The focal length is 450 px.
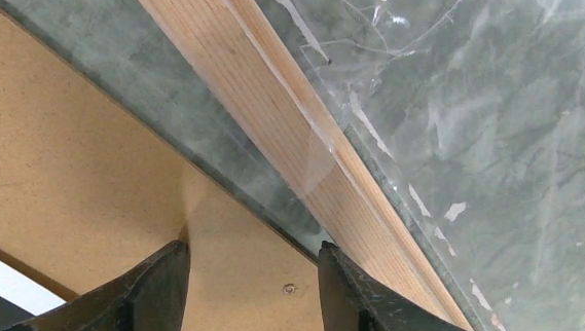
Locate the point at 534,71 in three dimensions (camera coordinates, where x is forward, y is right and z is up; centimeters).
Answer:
(14.2, 7.4, 2.9)

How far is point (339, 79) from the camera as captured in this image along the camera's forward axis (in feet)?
0.44

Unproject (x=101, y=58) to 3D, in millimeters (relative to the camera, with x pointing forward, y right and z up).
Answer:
(120, -52, 29)

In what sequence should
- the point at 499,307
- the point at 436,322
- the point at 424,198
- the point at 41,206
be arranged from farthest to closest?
1. the point at 499,307
2. the point at 424,198
3. the point at 41,206
4. the point at 436,322

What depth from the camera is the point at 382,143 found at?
14.6cm

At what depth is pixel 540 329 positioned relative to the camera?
0.20m

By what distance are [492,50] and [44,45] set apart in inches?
4.98

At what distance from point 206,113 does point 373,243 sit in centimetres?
7.7

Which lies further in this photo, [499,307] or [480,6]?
[499,307]

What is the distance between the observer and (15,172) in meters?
0.13

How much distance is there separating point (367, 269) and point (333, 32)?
0.295ft

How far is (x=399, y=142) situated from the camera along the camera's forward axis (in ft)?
0.48

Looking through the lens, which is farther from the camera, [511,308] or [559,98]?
[511,308]

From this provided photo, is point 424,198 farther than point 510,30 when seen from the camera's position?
Yes

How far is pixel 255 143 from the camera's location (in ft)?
0.45

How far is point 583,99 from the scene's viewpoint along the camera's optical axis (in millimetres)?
149

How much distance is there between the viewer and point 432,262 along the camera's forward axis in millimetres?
175

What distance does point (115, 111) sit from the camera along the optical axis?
12.7cm

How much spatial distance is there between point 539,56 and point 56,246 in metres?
0.17

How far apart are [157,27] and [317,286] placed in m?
0.11

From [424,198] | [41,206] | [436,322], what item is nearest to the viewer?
[436,322]

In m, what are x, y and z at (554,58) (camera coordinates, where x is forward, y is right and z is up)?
(0.141, 0.080, 0.032)

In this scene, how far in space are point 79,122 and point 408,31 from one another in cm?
9.8
